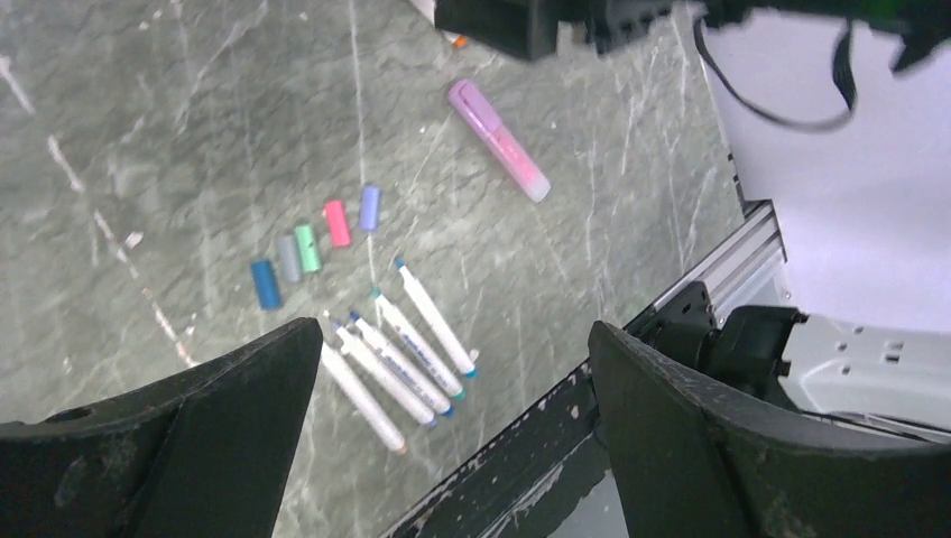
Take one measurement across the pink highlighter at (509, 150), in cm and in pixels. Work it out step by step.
Real span ~ 11.8 cm
Edges: (454, 84), (546, 194)
Span in pixels = sqrt((546 - 454)**2 + (194 - 84)**2) = 143 px
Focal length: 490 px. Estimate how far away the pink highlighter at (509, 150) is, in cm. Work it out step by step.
Distance from the camera = focal length * real span / span in pixels = 490 * 11.8 / 143 = 40.4 cm
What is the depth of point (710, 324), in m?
0.556
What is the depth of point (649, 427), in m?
0.099
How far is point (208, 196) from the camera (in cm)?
29.1
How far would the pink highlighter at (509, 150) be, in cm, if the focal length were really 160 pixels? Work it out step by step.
Distance from the camera = focal length * real span / span in pixels = 160 * 11.8 / 143 = 13.2 cm
